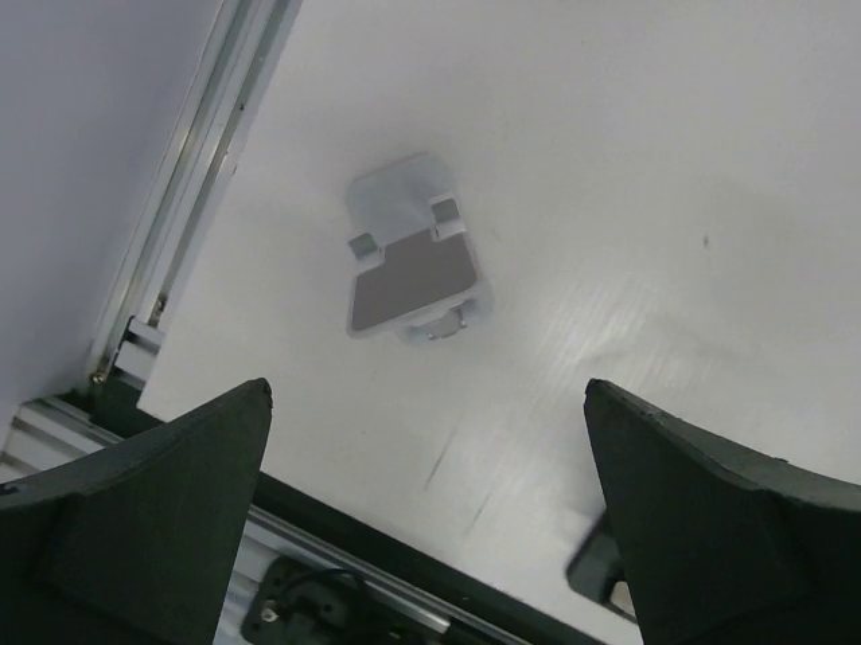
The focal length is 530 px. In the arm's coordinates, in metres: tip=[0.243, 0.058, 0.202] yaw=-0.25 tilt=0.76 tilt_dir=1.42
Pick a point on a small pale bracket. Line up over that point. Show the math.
Small pale bracket: pixel (410, 261)
Going straight down, the gripper lands at: (461, 318)
Error right in the image ≈ -0.023 m
Error up in the image ≈ 0.037 m
Image right, in the arm's axes = (cos(yaw), sin(yaw)) = (cos(-0.25), sin(-0.25)) = (0.969, -0.247)
Image up, in the arm's axes = (-sin(yaw), cos(yaw)) = (0.247, 0.969)
Move = error right × image right + error up × image up = -0.023 × (0.969, -0.247) + 0.037 × (0.247, 0.969) = (-0.013, 0.042) m
New position = tip + move = (0.243, 0.058) + (-0.013, 0.042) = (0.230, 0.100) m
Distance to move = √((-0.013)² + 0.042²) = 0.044 m
Lined up before the move (within 0.02 m)? 0.044 ≥ 0.02, so no
